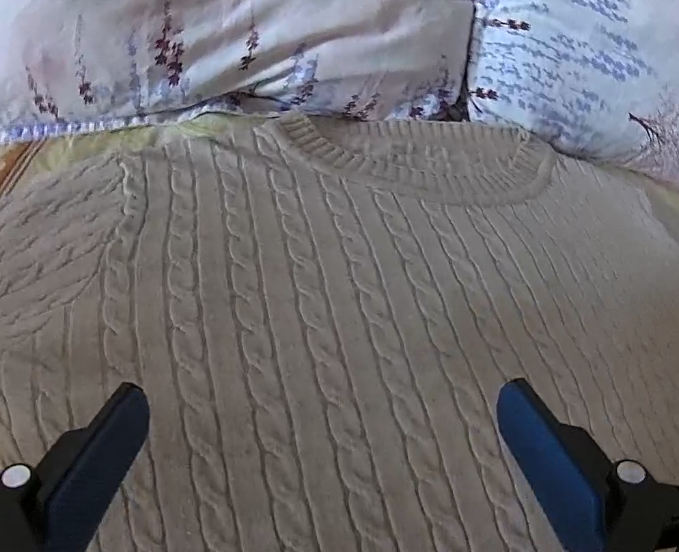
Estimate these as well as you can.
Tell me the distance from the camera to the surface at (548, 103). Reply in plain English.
295 mm.
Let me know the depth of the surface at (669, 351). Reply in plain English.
The surface at (669, 351) sits about 206 mm away.
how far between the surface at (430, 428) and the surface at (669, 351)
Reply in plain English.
roughly 182 mm
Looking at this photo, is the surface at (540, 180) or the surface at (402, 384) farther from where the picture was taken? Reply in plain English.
I think the surface at (540, 180).
